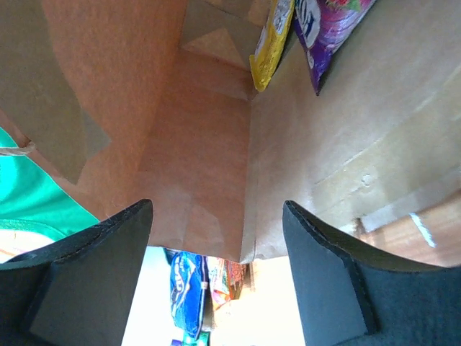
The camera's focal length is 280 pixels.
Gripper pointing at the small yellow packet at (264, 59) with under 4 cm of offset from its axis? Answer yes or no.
no
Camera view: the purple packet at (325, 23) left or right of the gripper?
The answer is right.
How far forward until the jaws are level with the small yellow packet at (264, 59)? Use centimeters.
The small yellow packet at (264, 59): 22.1 cm.
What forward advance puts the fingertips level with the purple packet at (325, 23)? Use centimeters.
Around 13.2 cm to go.
